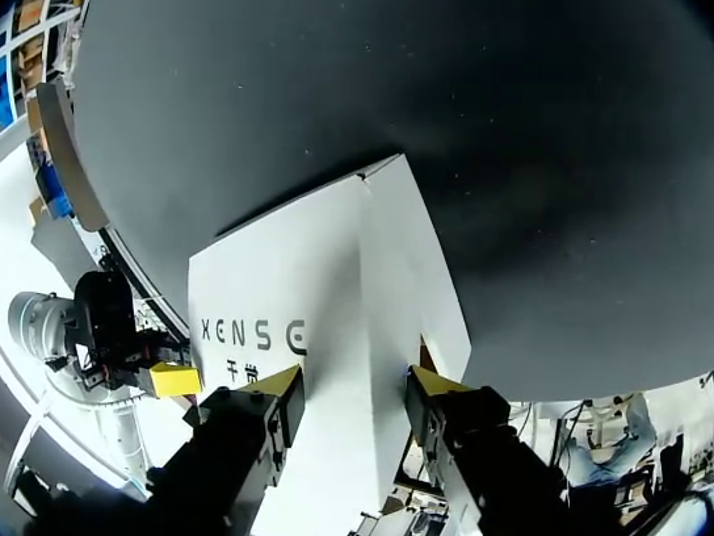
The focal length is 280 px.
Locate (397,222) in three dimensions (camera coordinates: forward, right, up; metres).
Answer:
(0.110, 0.016, 0.018)

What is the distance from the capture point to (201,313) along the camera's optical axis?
0.605ft

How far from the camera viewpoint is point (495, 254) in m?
0.130

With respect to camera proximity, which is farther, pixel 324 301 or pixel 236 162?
pixel 236 162

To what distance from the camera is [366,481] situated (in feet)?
0.297

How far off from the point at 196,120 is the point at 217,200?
0.073 metres

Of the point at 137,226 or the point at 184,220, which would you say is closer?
the point at 184,220

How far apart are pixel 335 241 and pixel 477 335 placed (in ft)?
0.413

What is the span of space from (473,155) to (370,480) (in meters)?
0.145

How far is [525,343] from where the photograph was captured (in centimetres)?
15.4

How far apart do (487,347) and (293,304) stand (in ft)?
0.454

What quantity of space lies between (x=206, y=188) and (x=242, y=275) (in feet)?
0.390

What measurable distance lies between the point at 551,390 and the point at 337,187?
221mm

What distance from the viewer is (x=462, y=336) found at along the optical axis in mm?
158

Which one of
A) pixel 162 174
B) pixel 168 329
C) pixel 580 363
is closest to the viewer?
pixel 580 363

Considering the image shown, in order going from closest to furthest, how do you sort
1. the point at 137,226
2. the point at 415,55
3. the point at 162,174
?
the point at 415,55, the point at 162,174, the point at 137,226

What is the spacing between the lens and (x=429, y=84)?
3.75 inches

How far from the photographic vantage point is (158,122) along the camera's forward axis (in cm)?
18.5

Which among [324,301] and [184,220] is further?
[184,220]

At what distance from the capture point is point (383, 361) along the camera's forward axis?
97 mm

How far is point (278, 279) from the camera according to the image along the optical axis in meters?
0.122

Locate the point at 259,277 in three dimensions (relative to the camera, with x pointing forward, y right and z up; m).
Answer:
(0.133, -0.049, -0.005)

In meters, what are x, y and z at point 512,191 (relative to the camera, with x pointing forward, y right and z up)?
(0.107, 0.070, 0.035)
